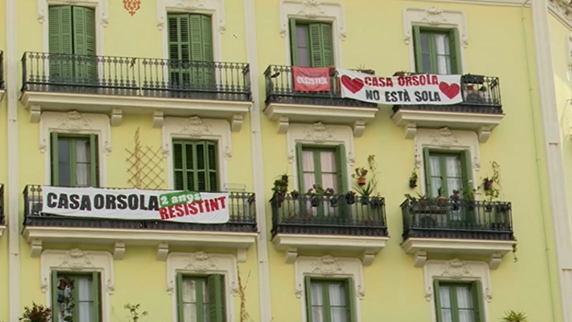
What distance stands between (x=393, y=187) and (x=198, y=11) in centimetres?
665

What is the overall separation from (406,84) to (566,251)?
5.91 m

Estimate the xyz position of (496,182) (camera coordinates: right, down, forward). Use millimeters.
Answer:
(5397, 548, 39981)

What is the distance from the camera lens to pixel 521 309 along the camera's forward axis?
39.0m

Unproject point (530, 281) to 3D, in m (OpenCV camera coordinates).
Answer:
(6.16, 3.03, 39.39)

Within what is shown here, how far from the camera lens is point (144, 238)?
120ft

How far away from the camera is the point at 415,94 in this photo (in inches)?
1548

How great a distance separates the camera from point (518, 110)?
135ft

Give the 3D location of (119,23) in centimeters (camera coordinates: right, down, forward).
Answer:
(-417, -344, 3892)

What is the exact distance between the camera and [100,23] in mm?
38691

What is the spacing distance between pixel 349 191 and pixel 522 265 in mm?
4890

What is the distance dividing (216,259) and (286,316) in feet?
7.10

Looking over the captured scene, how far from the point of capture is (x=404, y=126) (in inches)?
1563

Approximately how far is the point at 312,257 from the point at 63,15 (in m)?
8.60

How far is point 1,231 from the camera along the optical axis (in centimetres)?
3581

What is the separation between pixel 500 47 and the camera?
41539 mm

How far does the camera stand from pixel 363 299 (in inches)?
1494

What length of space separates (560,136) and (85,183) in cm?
1259
